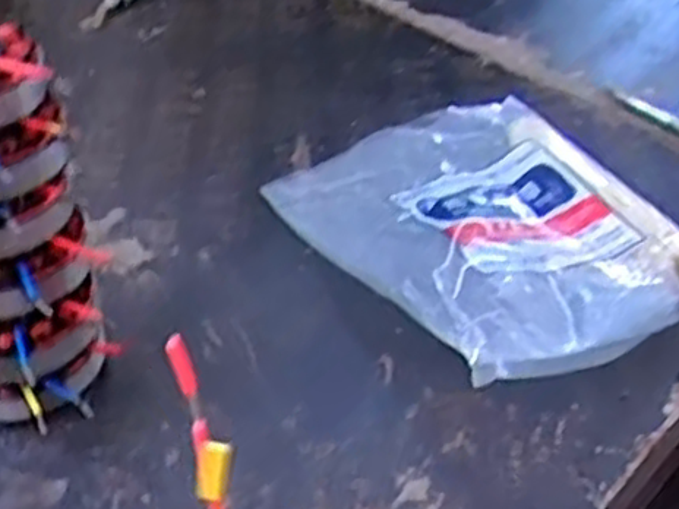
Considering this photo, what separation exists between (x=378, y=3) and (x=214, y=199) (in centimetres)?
26.7

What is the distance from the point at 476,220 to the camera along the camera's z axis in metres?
0.58

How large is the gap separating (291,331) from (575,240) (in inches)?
6.99

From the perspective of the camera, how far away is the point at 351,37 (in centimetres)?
78.6

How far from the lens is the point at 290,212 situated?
623 millimetres

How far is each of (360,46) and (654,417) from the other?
1.325ft

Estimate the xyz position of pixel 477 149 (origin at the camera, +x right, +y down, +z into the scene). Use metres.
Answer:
(0.095, -0.072, 0.660)

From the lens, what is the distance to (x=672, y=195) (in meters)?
0.69

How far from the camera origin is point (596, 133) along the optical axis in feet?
2.35

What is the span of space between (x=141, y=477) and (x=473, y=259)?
216mm

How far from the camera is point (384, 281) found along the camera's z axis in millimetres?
541

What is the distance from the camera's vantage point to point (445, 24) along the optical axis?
78.2 cm

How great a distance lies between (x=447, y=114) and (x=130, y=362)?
0.931 ft

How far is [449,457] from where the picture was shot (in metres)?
0.50

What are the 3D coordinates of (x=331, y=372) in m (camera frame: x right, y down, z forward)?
(-0.005, 0.067, 0.547)

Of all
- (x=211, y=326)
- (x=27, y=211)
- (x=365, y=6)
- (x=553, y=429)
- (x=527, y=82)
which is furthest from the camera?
(x=365, y=6)

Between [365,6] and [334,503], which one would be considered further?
[365,6]

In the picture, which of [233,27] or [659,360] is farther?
[233,27]

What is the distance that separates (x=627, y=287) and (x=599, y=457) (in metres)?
0.11

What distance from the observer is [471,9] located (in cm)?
80.2

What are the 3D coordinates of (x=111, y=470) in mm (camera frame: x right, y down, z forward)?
(-118, 112, 500)

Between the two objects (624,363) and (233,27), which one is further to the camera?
(233,27)

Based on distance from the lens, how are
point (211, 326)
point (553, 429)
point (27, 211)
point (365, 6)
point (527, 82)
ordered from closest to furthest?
point (27, 211)
point (553, 429)
point (211, 326)
point (527, 82)
point (365, 6)
